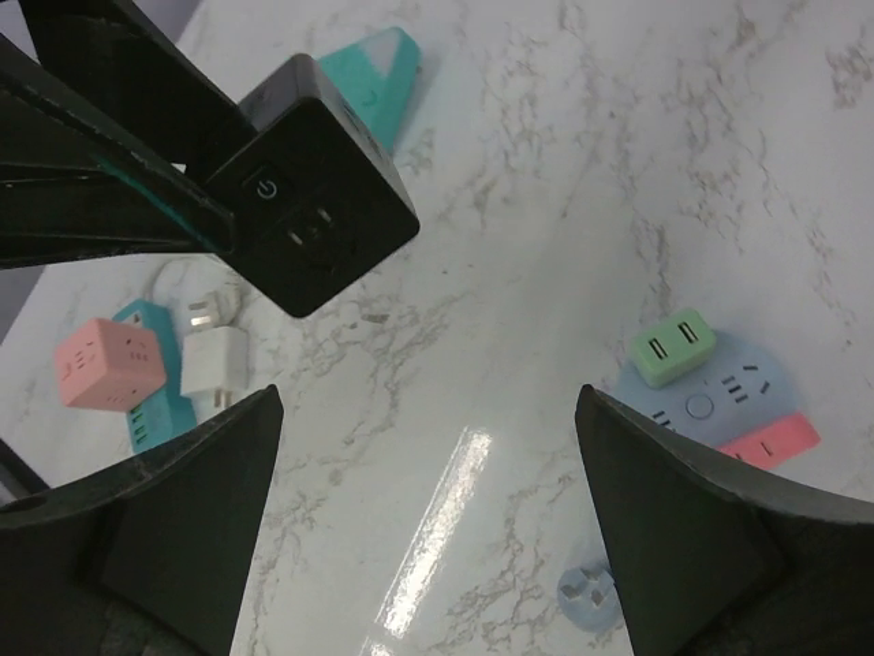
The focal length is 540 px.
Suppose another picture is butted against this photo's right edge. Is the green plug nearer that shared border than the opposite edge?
yes
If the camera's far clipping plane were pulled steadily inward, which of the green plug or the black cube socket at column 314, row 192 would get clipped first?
the green plug
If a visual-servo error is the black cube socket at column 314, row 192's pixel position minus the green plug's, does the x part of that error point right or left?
left
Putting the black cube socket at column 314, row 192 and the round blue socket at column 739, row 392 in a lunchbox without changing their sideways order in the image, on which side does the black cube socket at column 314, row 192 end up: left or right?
left
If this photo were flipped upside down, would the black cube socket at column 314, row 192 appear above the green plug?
no
